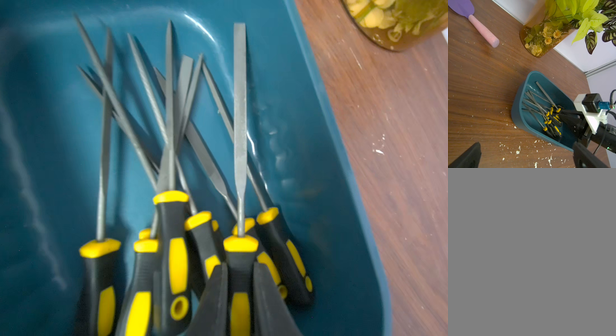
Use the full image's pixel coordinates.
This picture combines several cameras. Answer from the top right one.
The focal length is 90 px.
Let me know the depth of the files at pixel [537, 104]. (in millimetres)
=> 313mm
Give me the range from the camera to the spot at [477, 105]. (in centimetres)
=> 20.7cm
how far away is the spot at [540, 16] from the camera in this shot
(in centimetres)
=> 33.6cm
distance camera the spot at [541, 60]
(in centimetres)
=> 45.2cm
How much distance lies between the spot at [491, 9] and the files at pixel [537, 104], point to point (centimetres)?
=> 36.0cm
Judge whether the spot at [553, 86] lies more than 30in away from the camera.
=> No
